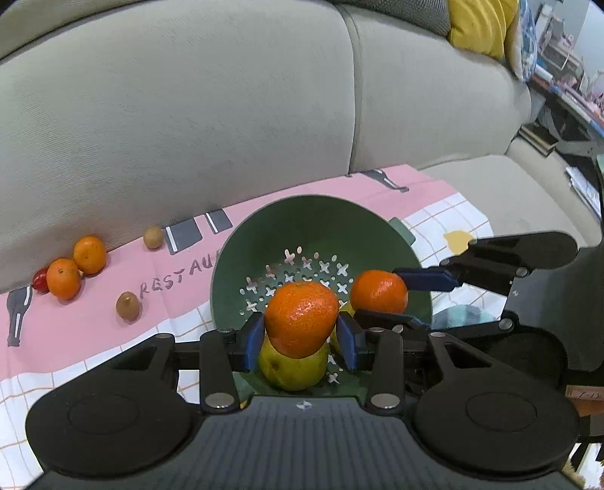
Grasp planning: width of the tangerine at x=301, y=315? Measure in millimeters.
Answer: Around 32 mm.
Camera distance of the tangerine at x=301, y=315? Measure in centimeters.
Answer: Around 12.4 cm.
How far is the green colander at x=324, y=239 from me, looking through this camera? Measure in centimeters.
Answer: Around 28.6 cm.
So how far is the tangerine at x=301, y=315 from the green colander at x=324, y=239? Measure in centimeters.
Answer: Around 16.9 cm.
